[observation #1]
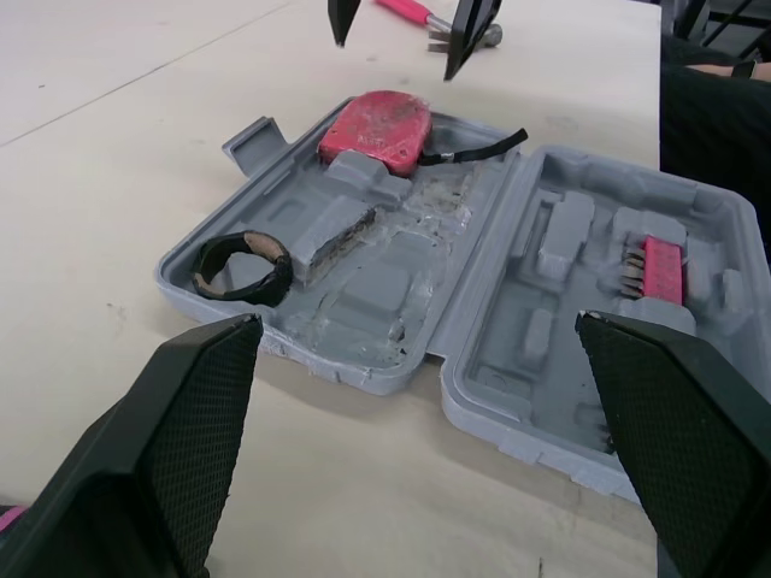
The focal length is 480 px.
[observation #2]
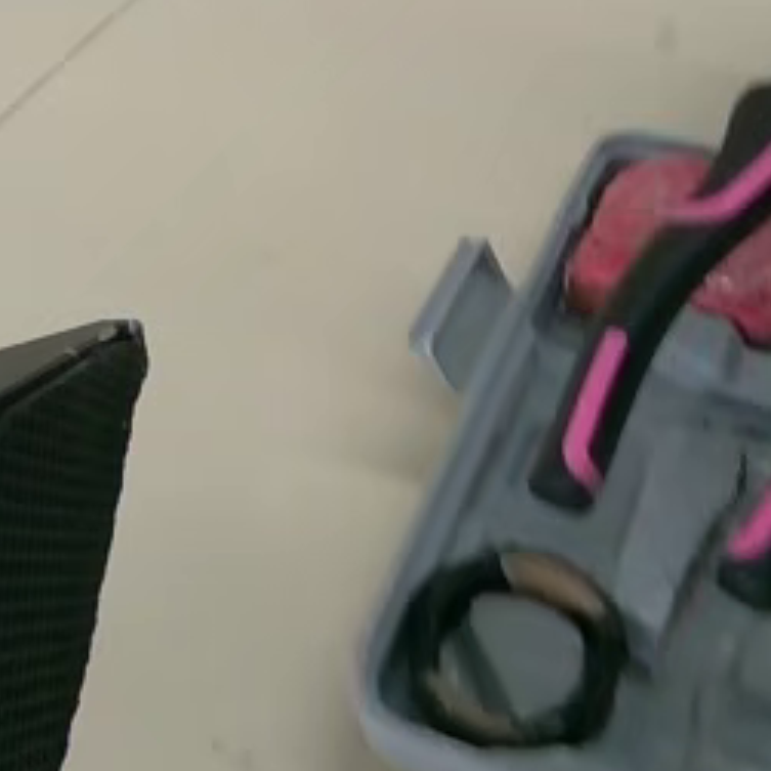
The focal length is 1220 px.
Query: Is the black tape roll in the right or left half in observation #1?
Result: left
